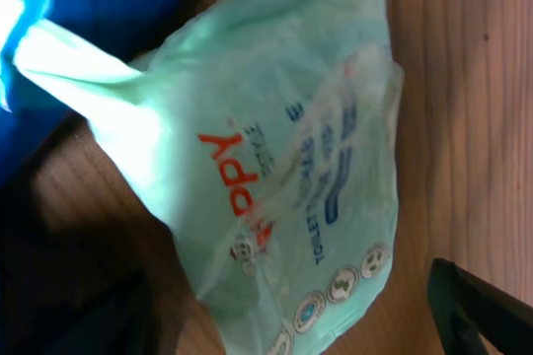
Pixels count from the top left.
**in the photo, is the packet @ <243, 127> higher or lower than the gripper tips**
higher

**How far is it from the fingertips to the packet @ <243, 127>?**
5.7 cm

